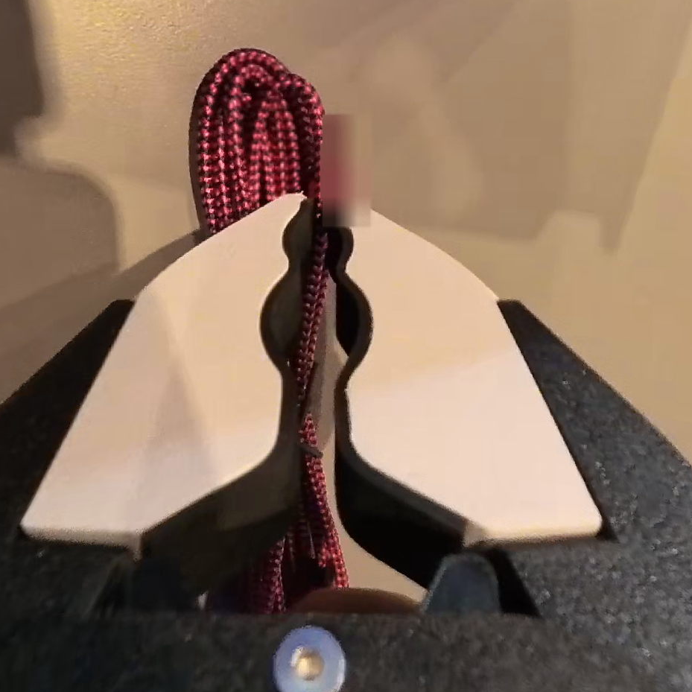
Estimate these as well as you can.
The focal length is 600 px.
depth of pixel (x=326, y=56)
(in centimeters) Looks like 13.8 centimeters.
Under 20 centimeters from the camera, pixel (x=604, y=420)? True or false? true
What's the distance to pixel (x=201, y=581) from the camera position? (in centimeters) The camera is 7.7 centimeters from pixel (x=201, y=581).
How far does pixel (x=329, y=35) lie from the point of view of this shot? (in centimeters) That's 13.6 centimeters.
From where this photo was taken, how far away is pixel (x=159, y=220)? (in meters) Looks like 0.137 meters.
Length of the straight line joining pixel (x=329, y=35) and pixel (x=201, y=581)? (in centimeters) I get 12.0 centimeters.
